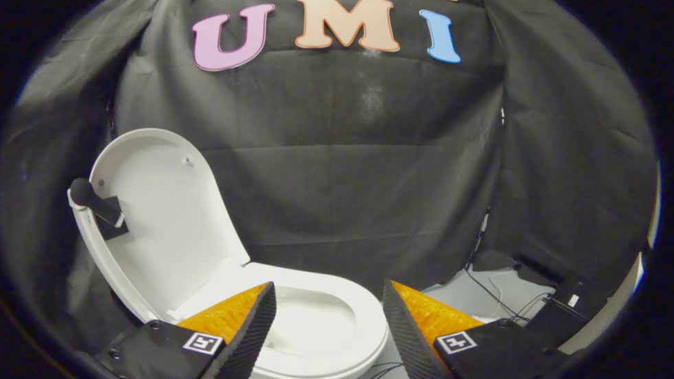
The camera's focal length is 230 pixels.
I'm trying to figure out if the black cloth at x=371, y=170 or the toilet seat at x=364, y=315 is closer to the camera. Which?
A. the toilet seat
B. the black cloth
A
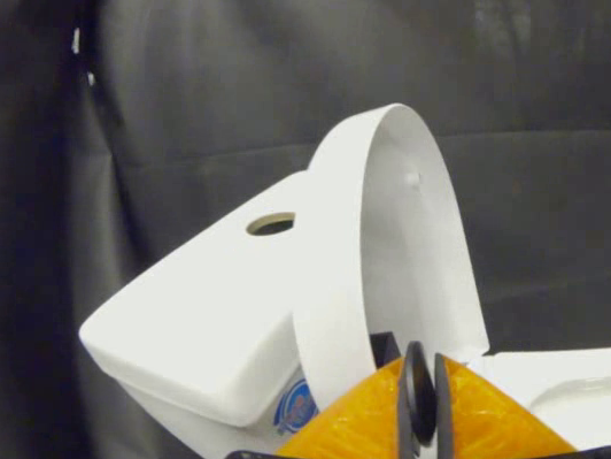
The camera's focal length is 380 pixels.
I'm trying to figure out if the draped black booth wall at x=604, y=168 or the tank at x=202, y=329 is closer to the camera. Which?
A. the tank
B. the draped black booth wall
A
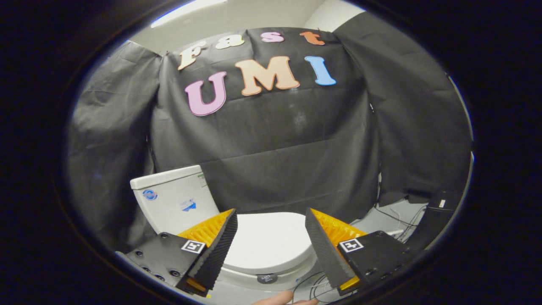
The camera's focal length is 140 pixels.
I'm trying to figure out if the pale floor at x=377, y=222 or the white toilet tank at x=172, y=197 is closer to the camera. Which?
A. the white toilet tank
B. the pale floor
A
